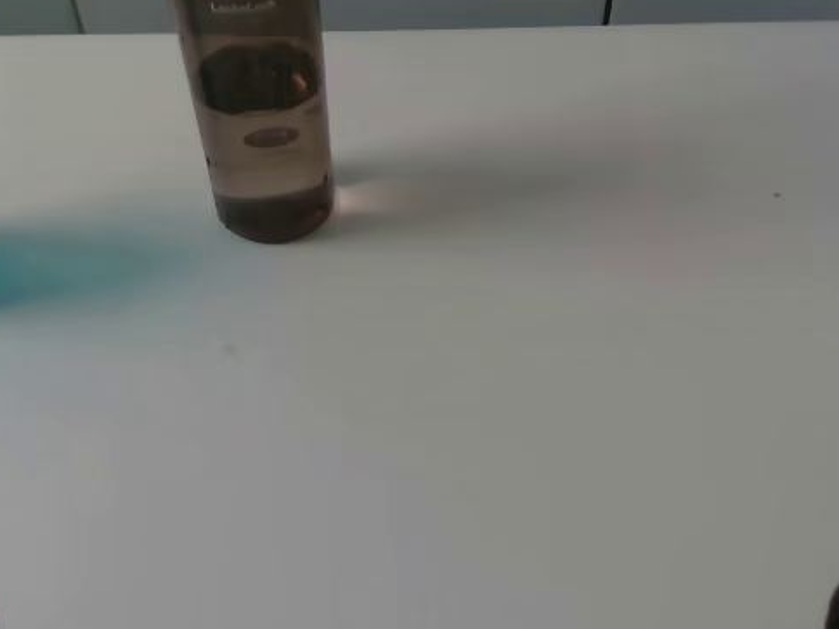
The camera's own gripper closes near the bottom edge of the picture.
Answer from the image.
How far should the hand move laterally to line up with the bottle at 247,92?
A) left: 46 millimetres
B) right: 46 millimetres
A
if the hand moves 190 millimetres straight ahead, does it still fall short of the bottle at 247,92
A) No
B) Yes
B
